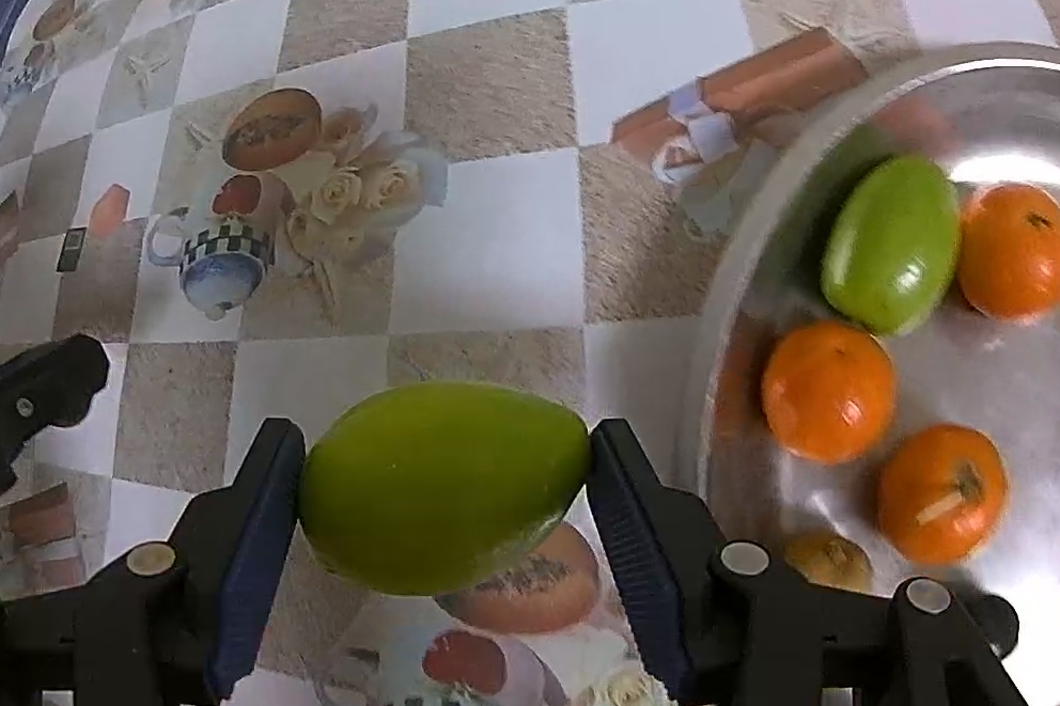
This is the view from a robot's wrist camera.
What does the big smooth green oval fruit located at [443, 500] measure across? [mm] 48
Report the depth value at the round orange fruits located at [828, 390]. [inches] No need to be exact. 5
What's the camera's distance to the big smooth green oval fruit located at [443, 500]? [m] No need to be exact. 0.10
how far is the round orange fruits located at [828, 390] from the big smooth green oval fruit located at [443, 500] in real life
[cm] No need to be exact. 10
